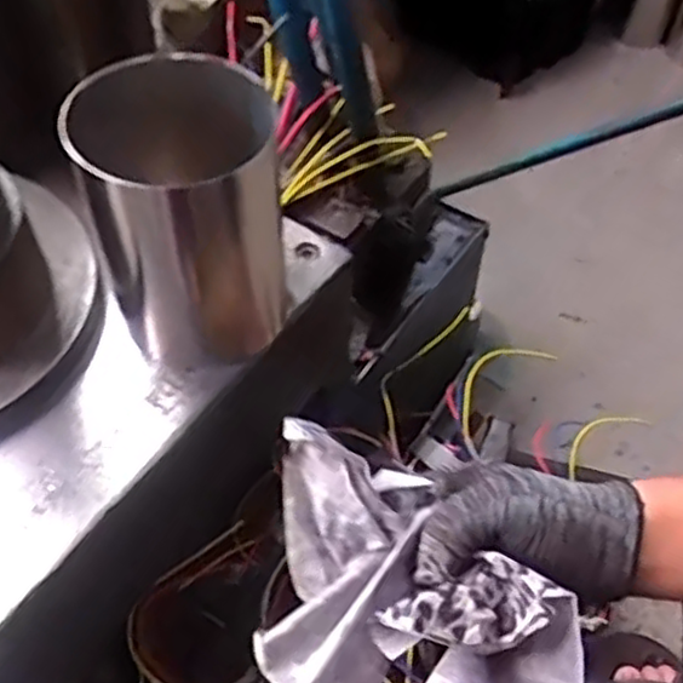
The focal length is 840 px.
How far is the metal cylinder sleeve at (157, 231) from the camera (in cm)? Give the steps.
Opposite edges: (140, 55), (251, 357)
True span ≈ 21.3 cm
Span in pixels = √((251 − 140)² + (357 − 55)²) = 322 px
Depth = focal length × true span / span in pixels = 840 × 21.3 / 322 = 55.6 cm
